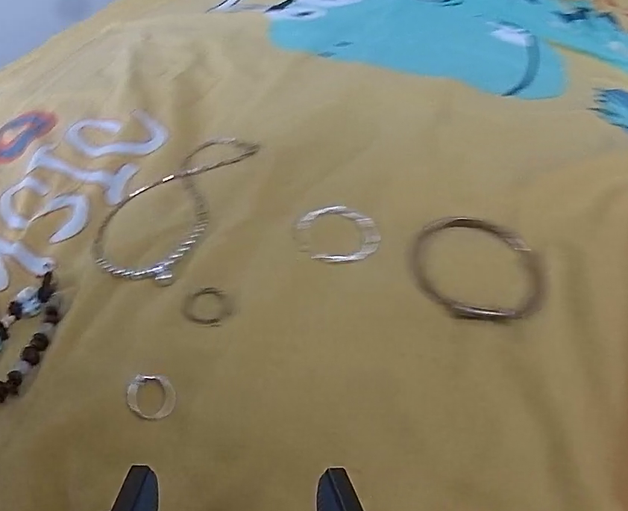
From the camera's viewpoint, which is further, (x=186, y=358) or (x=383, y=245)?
(x=383, y=245)

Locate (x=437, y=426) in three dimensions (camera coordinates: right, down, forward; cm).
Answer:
(5.1, 6.5, 17.0)

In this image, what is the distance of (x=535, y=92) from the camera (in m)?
0.356

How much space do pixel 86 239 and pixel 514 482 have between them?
265 millimetres

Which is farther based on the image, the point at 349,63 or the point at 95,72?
the point at 95,72

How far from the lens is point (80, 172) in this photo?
1.034 ft

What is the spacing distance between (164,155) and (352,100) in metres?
0.147

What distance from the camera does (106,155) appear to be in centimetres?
32.6

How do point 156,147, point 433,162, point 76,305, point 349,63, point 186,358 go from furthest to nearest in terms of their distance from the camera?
1. point 349,63
2. point 156,147
3. point 433,162
4. point 76,305
5. point 186,358

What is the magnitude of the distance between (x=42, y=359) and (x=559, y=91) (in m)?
0.449

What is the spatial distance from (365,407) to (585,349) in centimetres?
11.4

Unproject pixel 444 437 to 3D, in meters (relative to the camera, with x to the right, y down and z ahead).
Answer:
(0.053, 0.068, 0.167)

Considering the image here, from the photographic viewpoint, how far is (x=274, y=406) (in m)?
0.180

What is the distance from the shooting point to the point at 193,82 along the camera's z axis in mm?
398

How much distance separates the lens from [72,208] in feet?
0.938

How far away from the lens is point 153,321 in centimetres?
21.4

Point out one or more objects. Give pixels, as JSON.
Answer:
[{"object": "small silver ring", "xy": [151, 395]}]

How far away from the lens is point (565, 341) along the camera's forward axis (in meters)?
0.194
